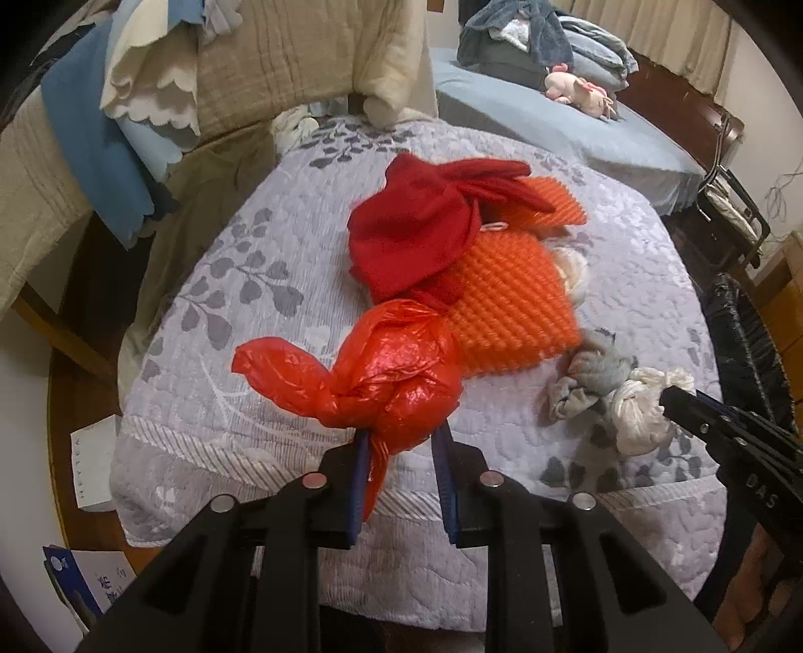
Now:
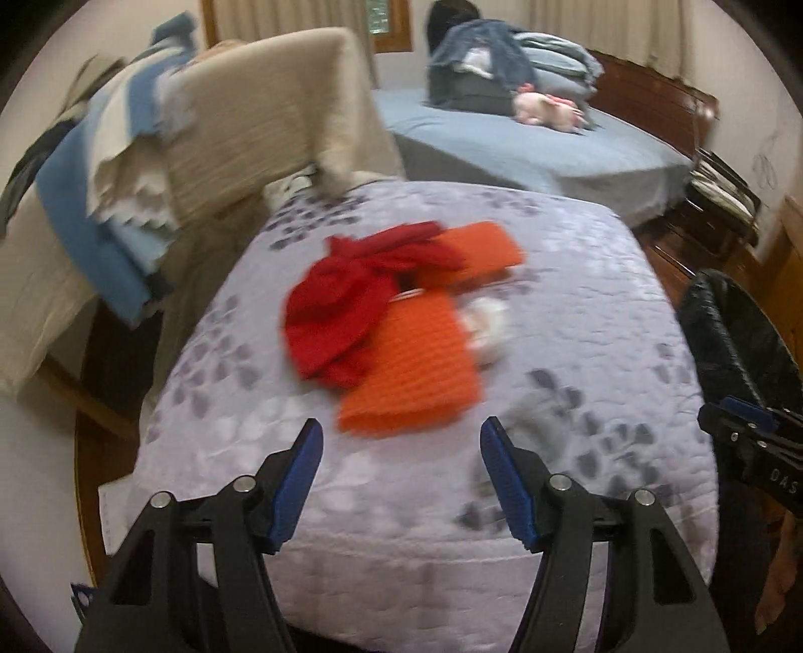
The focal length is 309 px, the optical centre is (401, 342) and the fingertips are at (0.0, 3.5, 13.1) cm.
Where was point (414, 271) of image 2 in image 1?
[500, 205]
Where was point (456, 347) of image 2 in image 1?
[555, 288]
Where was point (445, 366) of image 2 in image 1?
[547, 305]
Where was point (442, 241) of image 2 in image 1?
[526, 183]
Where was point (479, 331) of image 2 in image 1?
[570, 278]
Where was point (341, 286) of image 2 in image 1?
[432, 203]
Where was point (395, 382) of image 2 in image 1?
[494, 315]
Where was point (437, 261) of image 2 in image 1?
[527, 198]
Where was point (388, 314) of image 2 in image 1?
[475, 242]
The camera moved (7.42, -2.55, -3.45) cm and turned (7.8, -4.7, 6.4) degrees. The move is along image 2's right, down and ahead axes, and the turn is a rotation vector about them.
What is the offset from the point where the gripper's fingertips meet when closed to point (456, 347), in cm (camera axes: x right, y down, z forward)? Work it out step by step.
In image 1: (555, 288)
Lens distortion: too large to triangulate
Estimated depth ≈ 21.5 cm
Right of the camera = (x − centre x) × depth / focal length = (456 − 401) × 21.5 / 309 = 3.8 cm
Down from the camera = (y − centre y) × depth / focal length = (347 − 342) × 21.5 / 309 = 0.3 cm
From the fingertips = (right, down, depth) − fingertips = (3.8, 0.3, 21.5) − (0.0, 3.5, 13.1) = (3.8, -3.2, 8.4) cm
Between the fingers? no
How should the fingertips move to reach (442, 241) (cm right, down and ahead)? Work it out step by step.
In image 1: (526, 183)
Lens distortion: too large to triangulate
Estimated depth ≈ 27.6 cm
Right of the camera ≈ 3.9 cm
Down from the camera ≈ -9.4 cm
From the fingertips = (right, down, depth) − fingertips = (3.9, -9.4, 27.6) − (0.0, 3.5, 13.1) = (3.9, -12.9, 14.5) cm
Between the fingers? no
